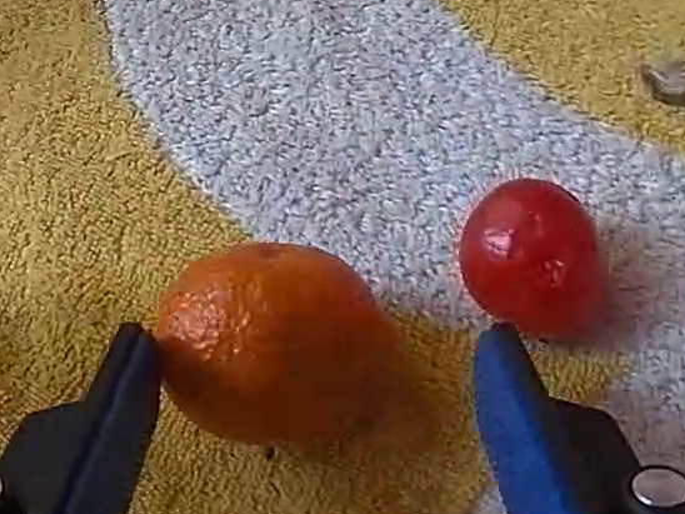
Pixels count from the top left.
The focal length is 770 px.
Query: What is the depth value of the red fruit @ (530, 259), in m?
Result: 0.128
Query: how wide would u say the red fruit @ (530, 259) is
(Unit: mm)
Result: 25
